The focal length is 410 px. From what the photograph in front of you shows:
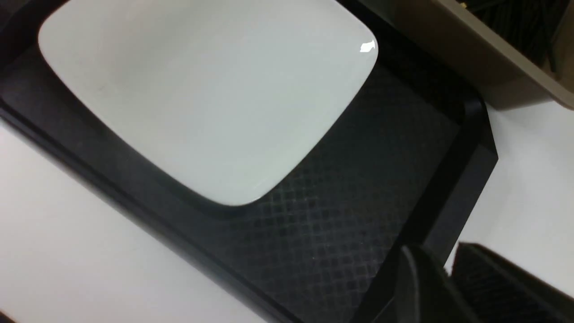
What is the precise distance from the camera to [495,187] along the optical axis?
0.423 m

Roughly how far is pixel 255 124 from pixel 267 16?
4.50 inches

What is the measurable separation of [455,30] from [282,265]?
0.259 m

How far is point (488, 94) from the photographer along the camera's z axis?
16.84 inches

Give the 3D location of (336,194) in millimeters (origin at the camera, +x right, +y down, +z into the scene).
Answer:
(38, 24, 376)

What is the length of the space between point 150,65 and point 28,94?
3.98 inches

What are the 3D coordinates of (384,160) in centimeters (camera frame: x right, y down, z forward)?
(8.6, -0.8, 39.7)

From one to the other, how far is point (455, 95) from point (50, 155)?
38.9cm

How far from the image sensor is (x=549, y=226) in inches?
16.72

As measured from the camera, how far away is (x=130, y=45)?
14.22 inches

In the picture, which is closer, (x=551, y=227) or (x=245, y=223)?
(x=245, y=223)

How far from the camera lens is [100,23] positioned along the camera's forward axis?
1.161ft

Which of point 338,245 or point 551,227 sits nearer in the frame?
point 338,245

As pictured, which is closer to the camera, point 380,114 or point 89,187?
point 89,187

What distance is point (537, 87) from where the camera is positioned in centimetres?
35.7

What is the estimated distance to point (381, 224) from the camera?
0.378 metres

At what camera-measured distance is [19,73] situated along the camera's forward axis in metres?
0.342

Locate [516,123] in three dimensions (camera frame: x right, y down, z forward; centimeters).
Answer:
(24.4, -5.1, 45.2)

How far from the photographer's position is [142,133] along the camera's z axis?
13.39 inches

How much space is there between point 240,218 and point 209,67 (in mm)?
139

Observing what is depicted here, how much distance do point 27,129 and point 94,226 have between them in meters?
0.096
